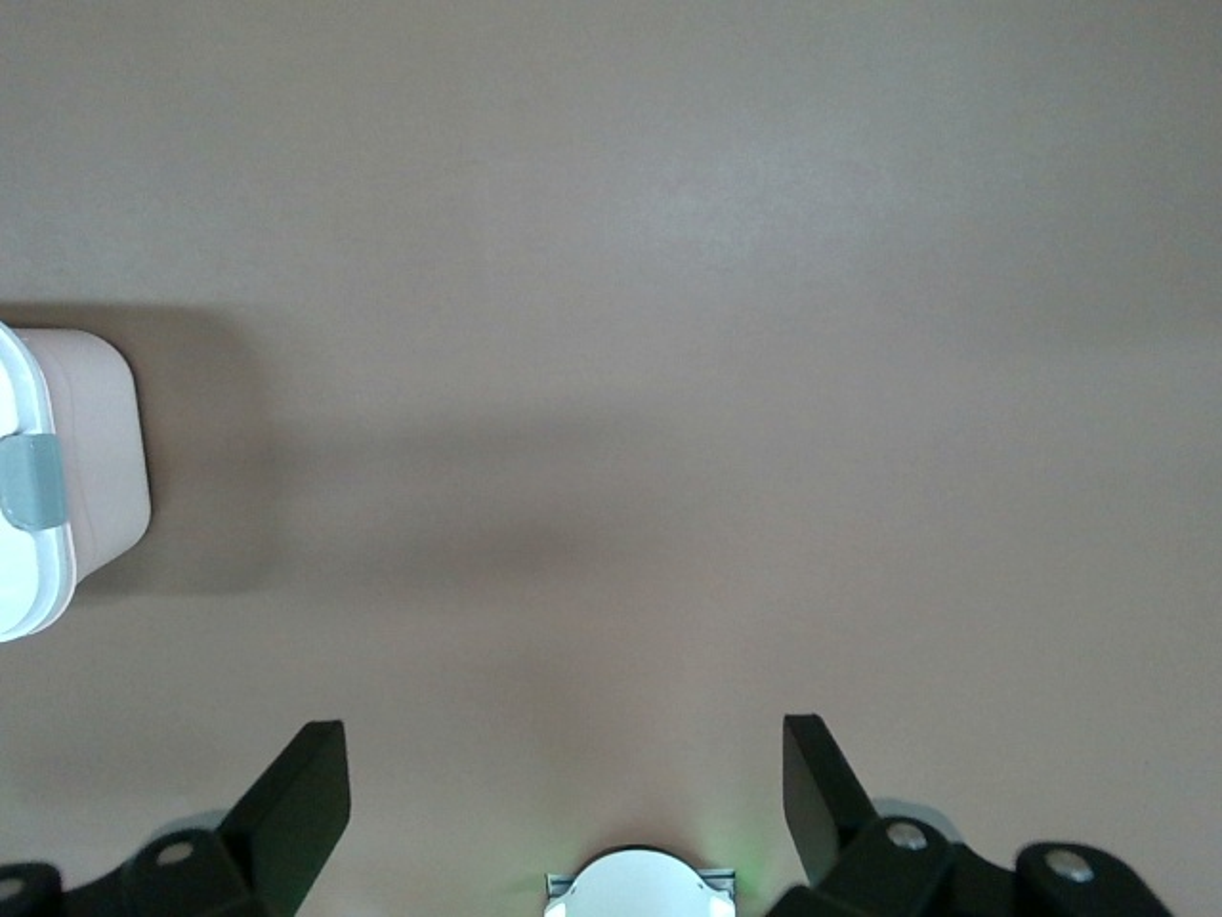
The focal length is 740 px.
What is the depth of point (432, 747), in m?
0.704
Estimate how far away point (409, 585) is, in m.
0.667
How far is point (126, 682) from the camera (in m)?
0.700
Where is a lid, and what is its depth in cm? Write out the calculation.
Location: (35, 543)
Edges: (38, 365), (38, 629)
Size in pixels = 629 - 365 = 264 px
Actual size ≈ 18.8 cm
Distance from the camera = focal length × actual size / size in pixels = 740 × 18.8 / 264 = 52.7 cm
